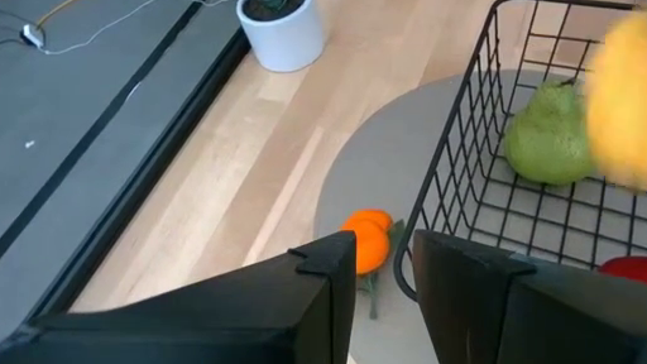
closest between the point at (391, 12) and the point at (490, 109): the point at (490, 109)
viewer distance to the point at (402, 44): 20.3 inches
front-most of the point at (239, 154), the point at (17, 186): the point at (239, 154)
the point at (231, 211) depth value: 16.9 inches
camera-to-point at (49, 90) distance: 79.4 inches
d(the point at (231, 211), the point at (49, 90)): 80.8 inches
